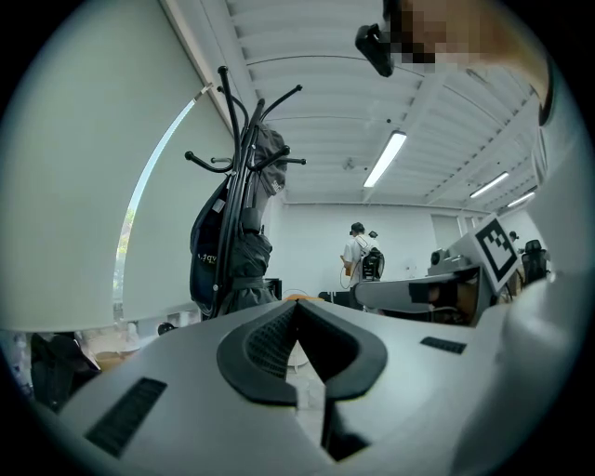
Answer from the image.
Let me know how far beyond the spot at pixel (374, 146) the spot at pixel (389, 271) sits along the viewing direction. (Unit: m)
0.95
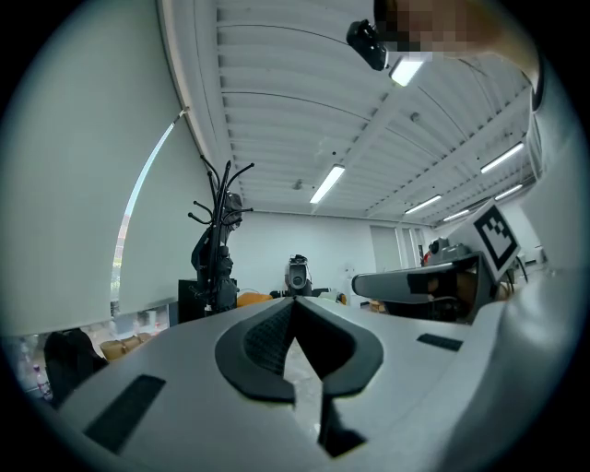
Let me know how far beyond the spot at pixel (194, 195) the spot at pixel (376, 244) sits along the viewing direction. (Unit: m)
2.62
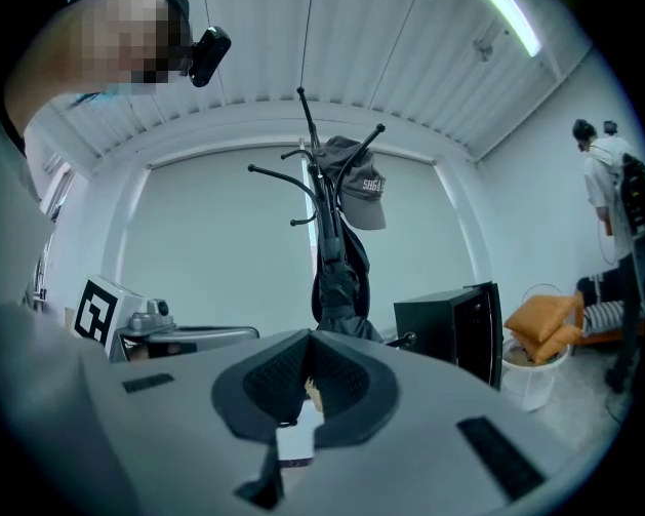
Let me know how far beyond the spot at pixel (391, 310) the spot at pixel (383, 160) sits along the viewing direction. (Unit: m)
0.33
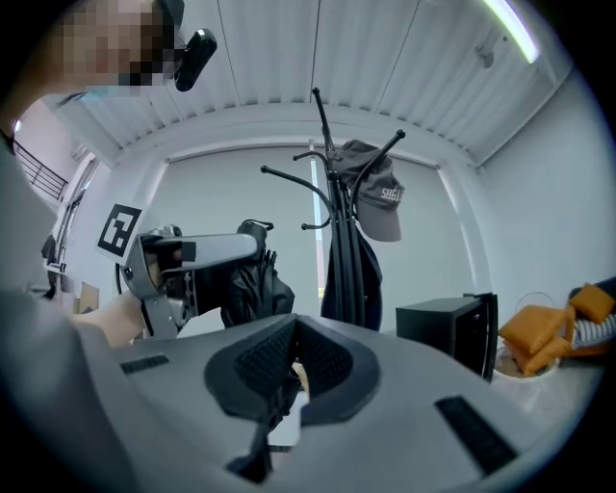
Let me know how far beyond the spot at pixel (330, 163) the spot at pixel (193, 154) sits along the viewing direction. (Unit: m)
0.80
